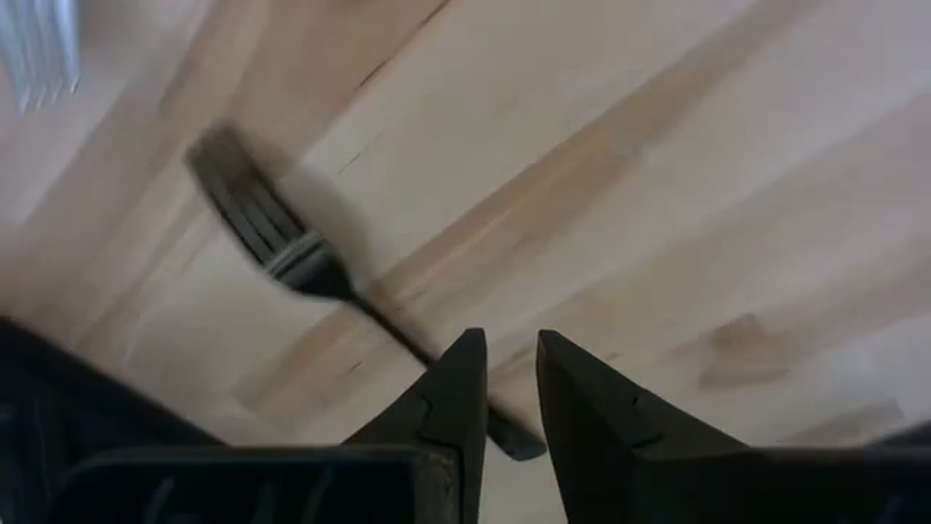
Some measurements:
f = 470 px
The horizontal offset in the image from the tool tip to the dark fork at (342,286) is five centimetres left.
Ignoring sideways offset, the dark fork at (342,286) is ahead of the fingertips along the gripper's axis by five centimetres.
